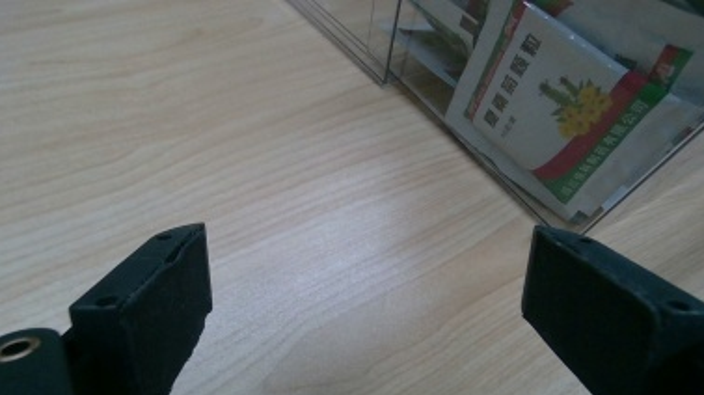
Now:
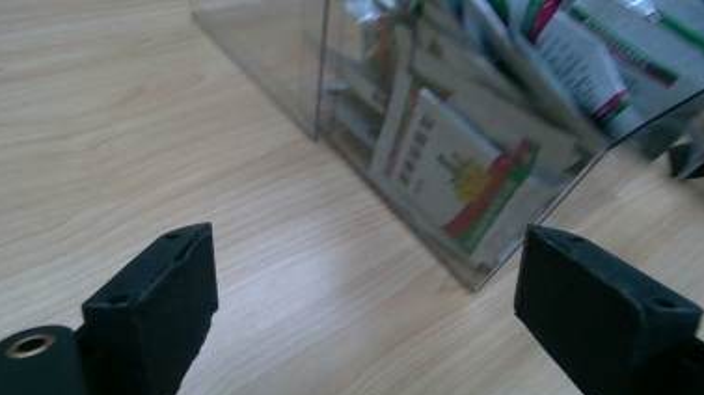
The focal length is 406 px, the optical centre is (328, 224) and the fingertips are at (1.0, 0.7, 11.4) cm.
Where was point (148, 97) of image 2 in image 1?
[206, 39]
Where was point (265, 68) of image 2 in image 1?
[328, 13]
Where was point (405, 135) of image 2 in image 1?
[498, 64]
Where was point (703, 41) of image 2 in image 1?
out of view
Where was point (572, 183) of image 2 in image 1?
out of view
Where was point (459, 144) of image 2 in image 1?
[571, 65]
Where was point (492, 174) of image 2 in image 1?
[614, 97]
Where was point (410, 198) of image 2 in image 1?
[496, 141]
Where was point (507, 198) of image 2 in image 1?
[631, 126]
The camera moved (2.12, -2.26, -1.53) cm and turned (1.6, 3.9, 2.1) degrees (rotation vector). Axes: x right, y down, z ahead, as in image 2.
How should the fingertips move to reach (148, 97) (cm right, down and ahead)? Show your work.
In image 1: (206, 39)
Lens distortion: small
Without the rotation = (206, 39) rotated by (-1.6, -3.9, -2.1) degrees = (170, 53)
Shift in y = 53 - 97 = -44 px
Pixels from centre = 53 - 224 = -171 px
Depth = (focal length * move down - pixels from centre * move ahead) / shift = (406 * (-2.26) - (-171) * (-1.53)) / (-44) = (-917.56 - 261.63) / (-44) = -1179.19 / (-44) = 26.8 cm
Right of the camera = (x - centre x) * depth / focal length = (148 - 328) * 26.8 / 406 = -11.9 cm
Down from the camera = (y - centre y) * depth / focal length = (97 - 224) * 26.8 / 406 = -8.4 cm
Offset = (right, down, depth) - fingertips = (-11.9, -8.4, 26.8) - (1.0, 0.7, 11.4) = (-12.9, -9.1, 15.4) cm
Between the fingers? no
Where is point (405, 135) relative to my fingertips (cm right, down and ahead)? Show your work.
In image 1: (498, 64)
Lens distortion: small
Without the rotation = (498, 64) rotated by (-1.6, -3.9, -2.1) degrees = (459, 75)
Shift in y = 75 - 135 = -60 px
Pixels from centre = 75 - 224 = -149 px
Depth = (focal length * move down - pixels from centre * move ahead) / shift = (406 * (-2.26) - (-149) * (-1.53)) / (-60) = (-917.56 - 227.97) / (-60) = -1145.53 / (-60) = 19.1 cm
Right of the camera = (x - centre x) * depth / focal length = (405 - 328) * 19.1 / 406 = 3.6 cm
Down from the camera = (y - centre y) * depth / focal length = (135 - 224) * 19.1 / 406 = -4.2 cm
Offset = (right, down, depth) - fingertips = (3.6, -4.2, 19.1) - (1.0, 0.7, 11.4) = (2.6, -4.9, 7.7) cm
Between the fingers? no
